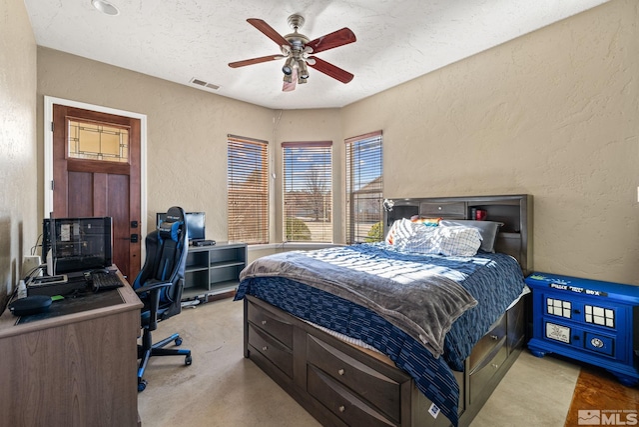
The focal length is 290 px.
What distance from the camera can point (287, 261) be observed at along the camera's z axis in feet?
7.59

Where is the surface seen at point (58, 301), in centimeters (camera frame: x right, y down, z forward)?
(-145, 49, 160)

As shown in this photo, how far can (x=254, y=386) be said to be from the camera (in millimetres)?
2201

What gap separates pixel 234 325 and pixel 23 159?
246 cm

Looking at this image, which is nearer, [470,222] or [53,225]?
[53,225]

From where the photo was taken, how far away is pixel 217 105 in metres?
4.52

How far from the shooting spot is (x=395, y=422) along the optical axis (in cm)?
142

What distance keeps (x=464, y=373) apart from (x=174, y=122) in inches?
173

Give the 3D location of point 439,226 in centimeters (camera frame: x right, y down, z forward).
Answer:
(134, 14, 321)

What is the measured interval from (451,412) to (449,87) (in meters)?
3.54

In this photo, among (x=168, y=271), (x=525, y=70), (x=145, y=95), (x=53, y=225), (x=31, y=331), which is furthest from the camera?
(x=145, y=95)

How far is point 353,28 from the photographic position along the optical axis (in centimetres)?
289

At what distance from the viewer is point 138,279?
2635 mm

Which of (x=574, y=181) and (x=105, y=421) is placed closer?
(x=105, y=421)

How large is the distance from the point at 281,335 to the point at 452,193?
2705mm

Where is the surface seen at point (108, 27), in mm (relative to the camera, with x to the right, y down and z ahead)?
(-2102, -1848, 2879)

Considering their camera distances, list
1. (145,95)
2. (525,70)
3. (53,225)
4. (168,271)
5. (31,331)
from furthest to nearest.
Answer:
1. (145,95)
2. (525,70)
3. (168,271)
4. (53,225)
5. (31,331)

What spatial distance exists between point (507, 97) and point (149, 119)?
4.39 m

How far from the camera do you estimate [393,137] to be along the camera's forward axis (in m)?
4.29

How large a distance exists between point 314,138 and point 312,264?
332cm

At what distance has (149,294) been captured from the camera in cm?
227

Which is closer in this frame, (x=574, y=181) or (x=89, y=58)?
(x=574, y=181)

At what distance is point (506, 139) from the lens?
10.4ft
